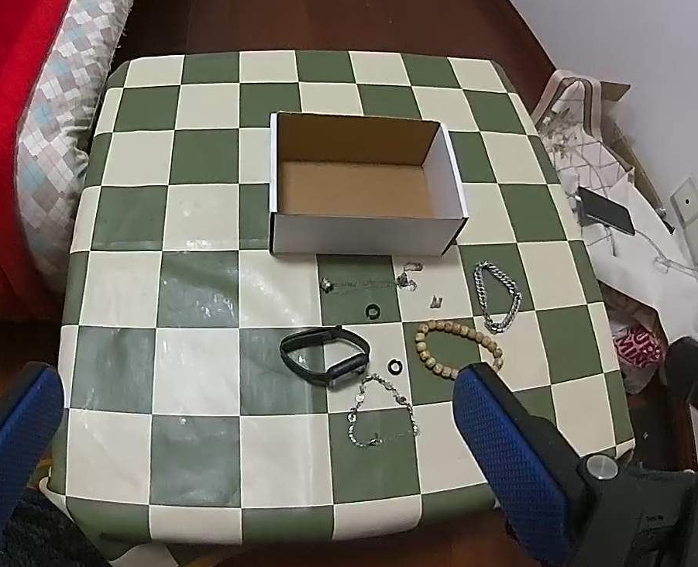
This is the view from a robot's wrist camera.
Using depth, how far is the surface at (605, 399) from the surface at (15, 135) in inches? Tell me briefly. It comes to 28.4 in.
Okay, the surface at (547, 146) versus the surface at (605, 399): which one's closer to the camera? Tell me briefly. The surface at (605, 399) is closer to the camera.
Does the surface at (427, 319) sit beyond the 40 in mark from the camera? no
